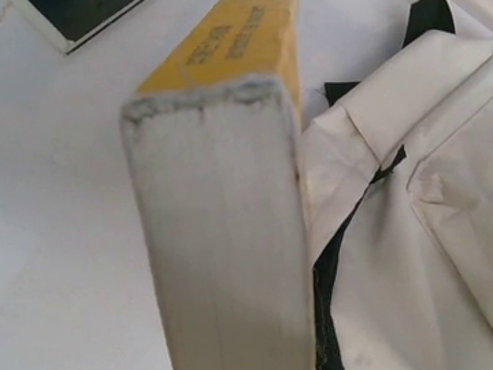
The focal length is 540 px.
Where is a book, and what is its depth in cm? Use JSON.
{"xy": [211, 129], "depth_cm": 4.9}
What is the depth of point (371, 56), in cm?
45.5
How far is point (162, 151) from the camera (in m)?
0.05
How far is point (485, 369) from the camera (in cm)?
40.2
